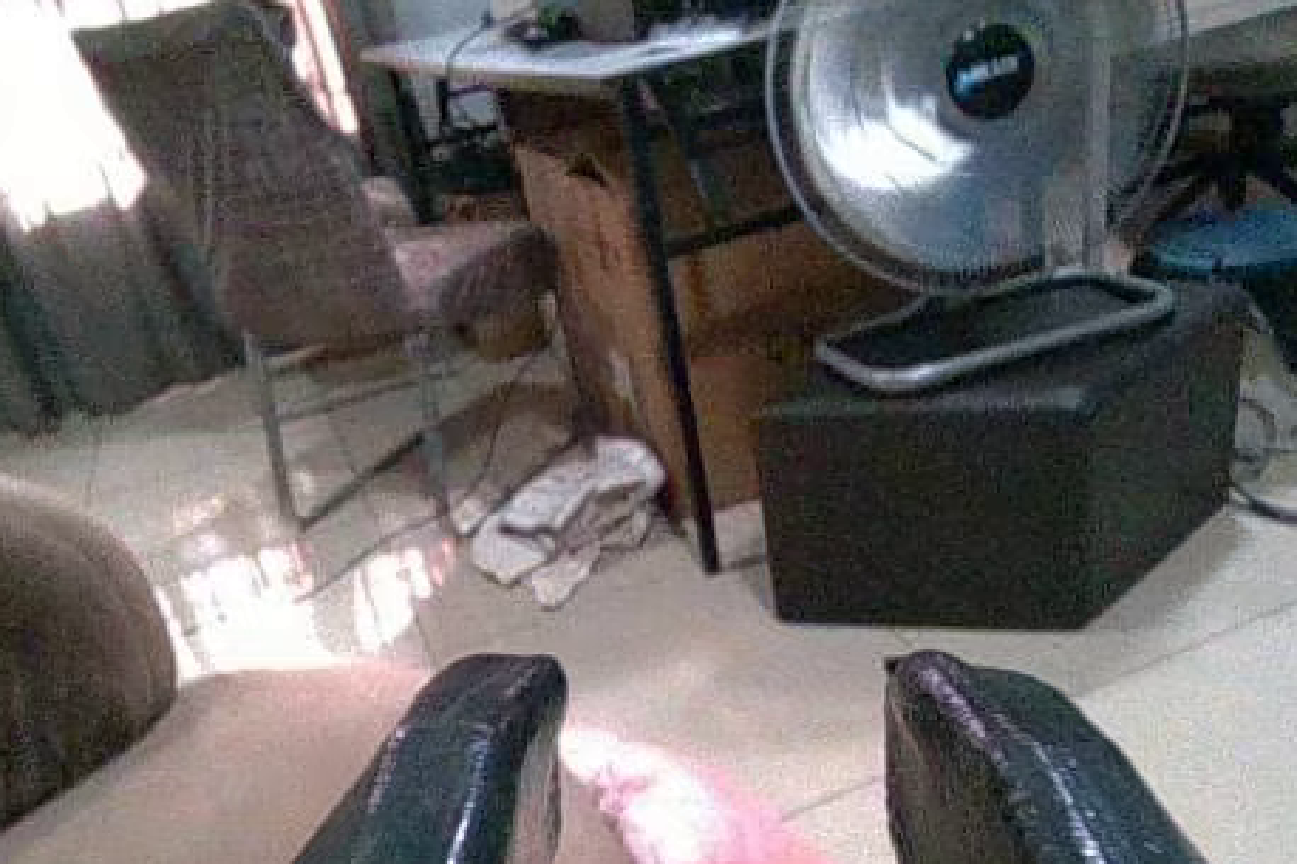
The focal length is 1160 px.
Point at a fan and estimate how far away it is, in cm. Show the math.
Location: (972, 58)
Edges: (777, 148), (1168, 148)
Size in the image = 1168 - 777 = 391 px
Physical size: about 40.3 cm
Depth = focal length * physical size / size in the image = 1160 * 40.3 / 391 = 119.6 cm
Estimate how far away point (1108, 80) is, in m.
1.170
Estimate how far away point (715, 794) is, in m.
0.784
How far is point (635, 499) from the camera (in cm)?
160.8
